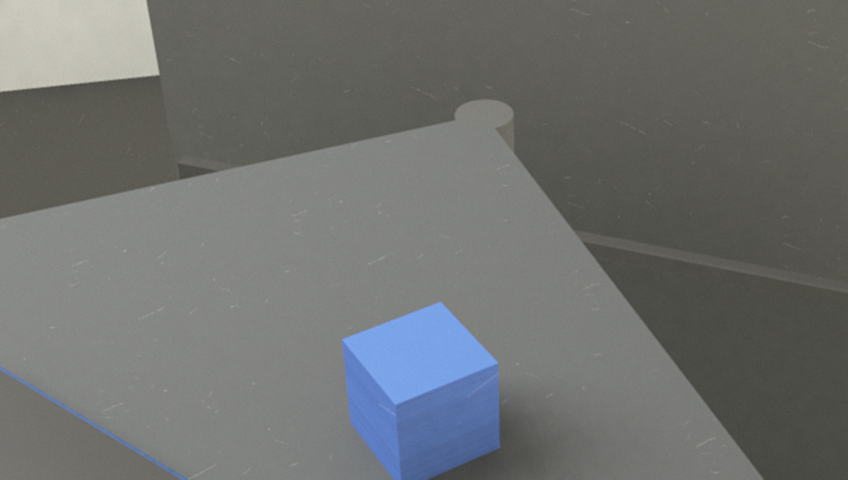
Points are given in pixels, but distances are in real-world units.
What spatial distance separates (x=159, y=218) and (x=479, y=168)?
10.5 centimetres

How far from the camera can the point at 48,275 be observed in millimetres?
422

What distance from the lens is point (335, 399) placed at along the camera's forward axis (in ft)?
1.21

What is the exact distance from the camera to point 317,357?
0.38m

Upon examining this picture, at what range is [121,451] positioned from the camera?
13.61 inches

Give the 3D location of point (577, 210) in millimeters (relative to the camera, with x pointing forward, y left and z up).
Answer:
(910, -101, 19)

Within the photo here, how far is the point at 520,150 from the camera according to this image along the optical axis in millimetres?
901

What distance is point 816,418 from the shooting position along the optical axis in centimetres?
70.2

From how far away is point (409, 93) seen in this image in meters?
0.91

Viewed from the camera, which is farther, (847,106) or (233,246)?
(847,106)

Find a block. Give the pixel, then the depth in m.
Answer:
[422, 393], 0.328 m

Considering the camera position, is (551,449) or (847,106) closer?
(551,449)

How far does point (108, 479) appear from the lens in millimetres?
338

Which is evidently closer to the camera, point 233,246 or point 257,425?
point 257,425

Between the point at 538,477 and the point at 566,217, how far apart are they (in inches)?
22.92

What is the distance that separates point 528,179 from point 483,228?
0.102ft

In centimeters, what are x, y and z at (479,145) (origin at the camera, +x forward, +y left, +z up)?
(47.1, -1.9, 3.2)

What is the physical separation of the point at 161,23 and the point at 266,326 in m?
0.60
